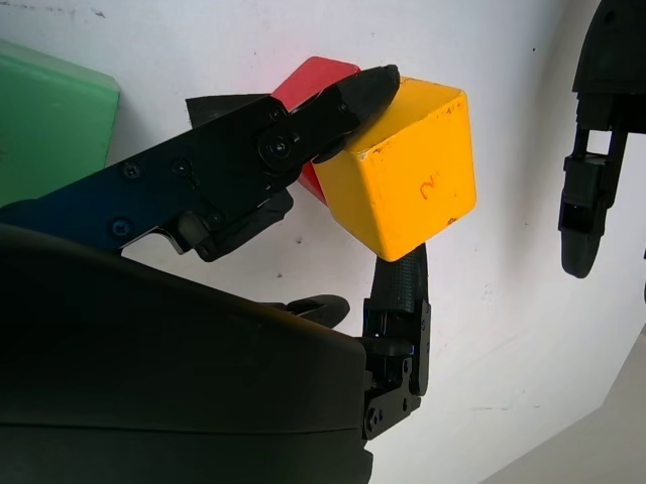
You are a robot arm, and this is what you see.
Tell me the distance from the camera to the yellow block seen at (408, 171). 13.4 cm
How far are the spot at (610, 389) and the yellow block seen at (408, 171) from each other? 86.3 cm
Compare the spot at (524, 153) with the spot at (461, 403): which one is closer to the camera? The spot at (524, 153)
Which is farther from the spot the photo was taken from, the spot at (610, 389) or the spot at (191, 184)? The spot at (610, 389)
Which of the spot at (31, 147) or the spot at (241, 44) is the shorter distance from the camera? The spot at (31, 147)
what depth is the spot at (608, 79) at 20.8 cm
